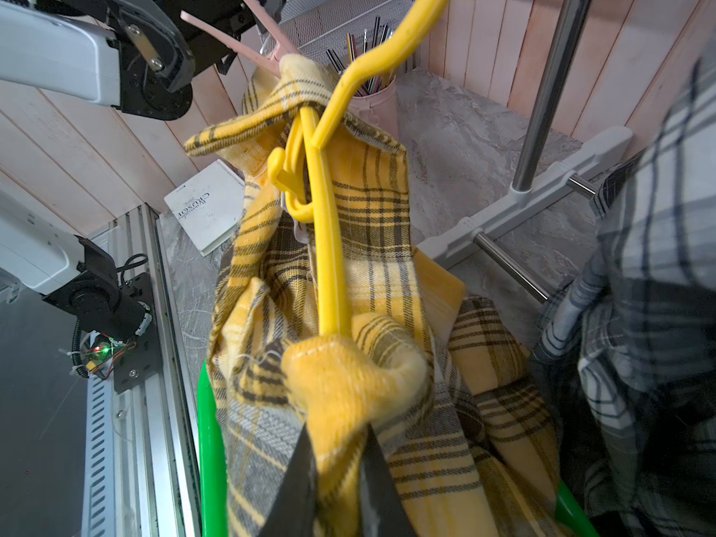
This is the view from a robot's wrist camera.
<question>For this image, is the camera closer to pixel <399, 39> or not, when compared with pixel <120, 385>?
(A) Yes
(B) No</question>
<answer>A</answer>
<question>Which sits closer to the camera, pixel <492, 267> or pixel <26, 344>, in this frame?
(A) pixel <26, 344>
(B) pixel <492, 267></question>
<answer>B</answer>
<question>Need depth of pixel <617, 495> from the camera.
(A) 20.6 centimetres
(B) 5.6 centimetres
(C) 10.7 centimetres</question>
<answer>A</answer>
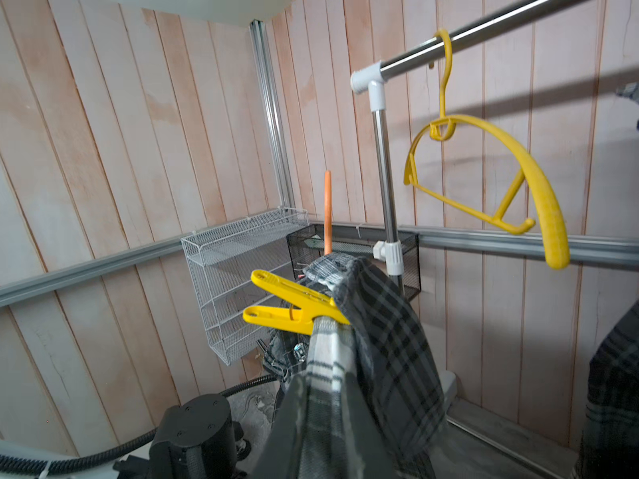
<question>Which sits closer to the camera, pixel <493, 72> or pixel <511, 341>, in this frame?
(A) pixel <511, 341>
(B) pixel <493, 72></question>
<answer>B</answer>
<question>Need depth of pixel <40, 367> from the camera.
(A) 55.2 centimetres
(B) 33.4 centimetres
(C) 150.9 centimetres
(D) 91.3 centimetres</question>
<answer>A</answer>
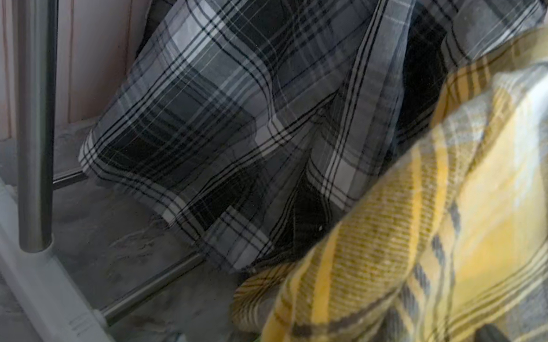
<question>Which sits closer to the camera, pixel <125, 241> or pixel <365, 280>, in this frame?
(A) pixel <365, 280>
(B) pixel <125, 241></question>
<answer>A</answer>
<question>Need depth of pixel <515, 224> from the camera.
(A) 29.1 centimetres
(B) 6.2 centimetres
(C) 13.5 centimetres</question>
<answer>C</answer>
